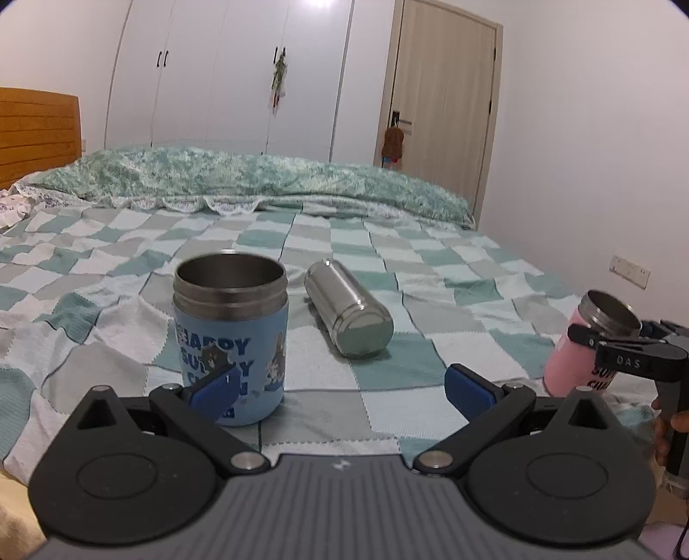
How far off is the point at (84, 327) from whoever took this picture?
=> 26.6 cm
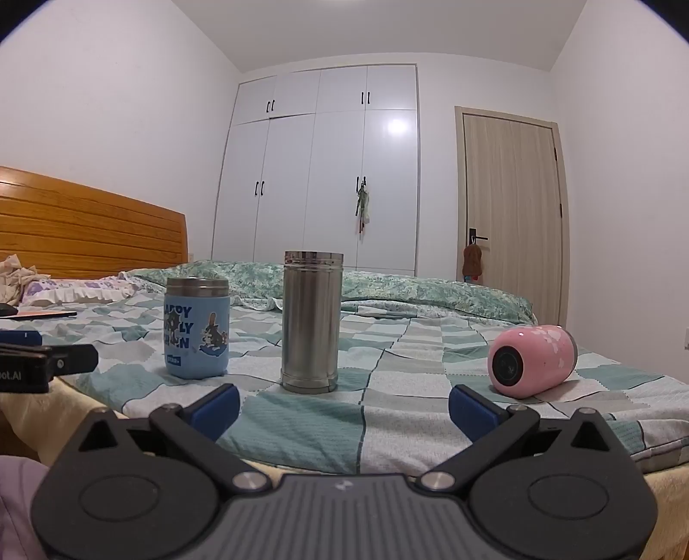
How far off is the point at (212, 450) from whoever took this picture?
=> 6.5 cm
